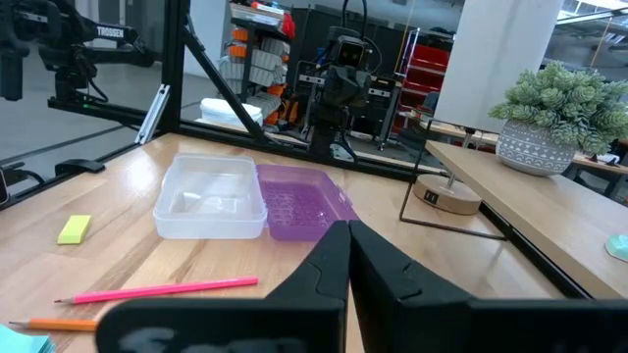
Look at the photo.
Imagine wiping the image blank with a sideways stroke beginning at the right border. Does the orange pencil at x=35, y=324 vanish ahead of the centre point? No
Starting from the middle of the photo, should the arm slide right or left to touch the orange pencil at x=35, y=324? Left
